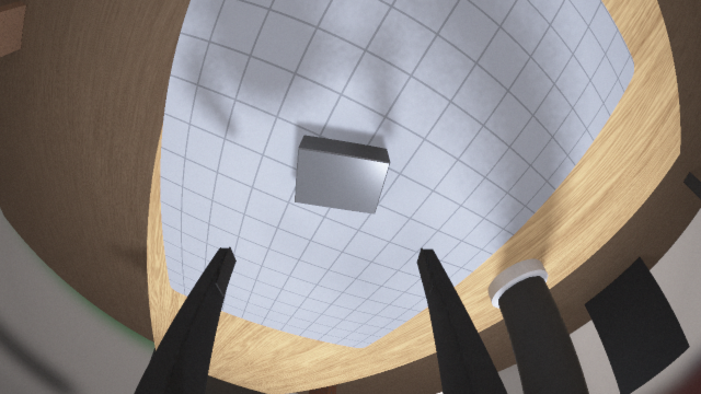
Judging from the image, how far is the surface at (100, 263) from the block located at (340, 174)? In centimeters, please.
roughly 262.0 cm

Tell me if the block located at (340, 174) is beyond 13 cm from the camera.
yes

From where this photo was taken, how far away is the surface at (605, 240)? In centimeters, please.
I'd say 25.5 cm.

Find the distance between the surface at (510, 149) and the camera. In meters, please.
About 0.178 m.

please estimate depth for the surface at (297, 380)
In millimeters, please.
621 mm, roughly.

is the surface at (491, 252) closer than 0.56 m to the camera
yes

